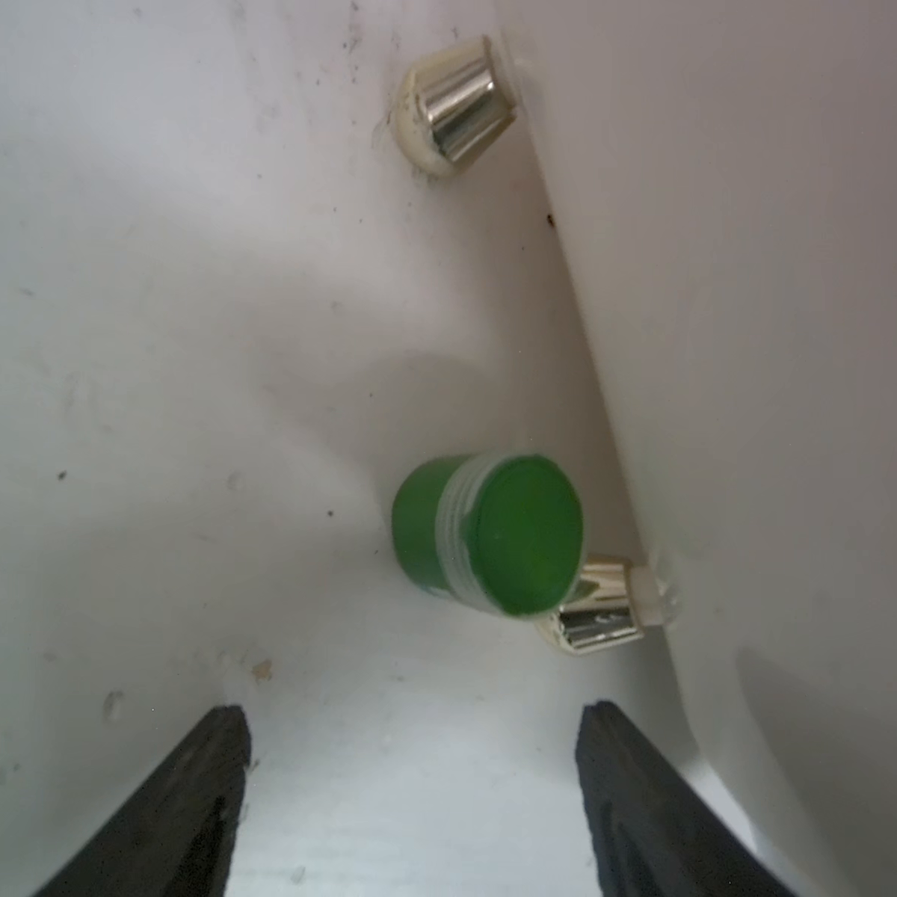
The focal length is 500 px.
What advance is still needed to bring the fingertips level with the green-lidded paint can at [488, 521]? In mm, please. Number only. 17
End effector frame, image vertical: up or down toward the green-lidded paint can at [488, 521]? up
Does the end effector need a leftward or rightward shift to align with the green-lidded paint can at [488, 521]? right
